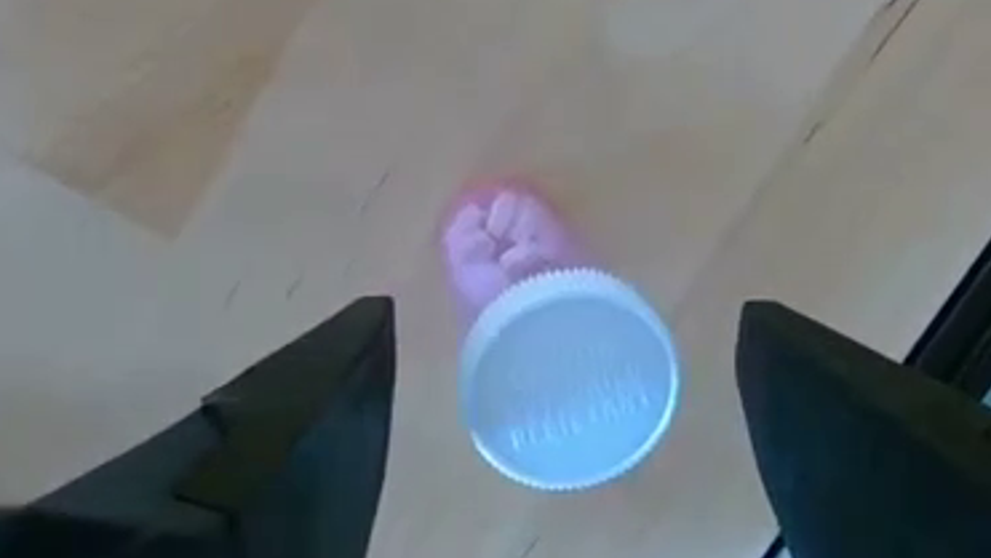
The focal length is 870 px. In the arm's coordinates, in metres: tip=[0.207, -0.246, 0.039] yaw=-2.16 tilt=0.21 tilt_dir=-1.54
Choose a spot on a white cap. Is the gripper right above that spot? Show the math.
White cap: pixel (567, 369)
Going straight down, the gripper lands at: (583, 340)
Offset right in the image ≈ -0.002 m
Offset up in the image ≈ -0.005 m
Image right, in the arm's axes = (cos(yaw), sin(yaw)) = (cos(-2.16), sin(-2.16)) = (-0.556, -0.831)
Image up, in the arm's axes = (-sin(yaw), cos(yaw)) = (0.831, -0.556)
Move = offset right × image right + offset up × image up = -0.002 × (-0.556, -0.831) + (-0.005) × (0.831, -0.556) = (-0.003, 0.004) m
Goal = tip + move = (0.207, -0.246) + (-0.003, 0.004) = (0.204, -0.242) m
Length of the move = √((-0.003)² + 0.004²) = 0.005 m
Lined up (within 0.02 m)? 0.005 < 0.02, so yes
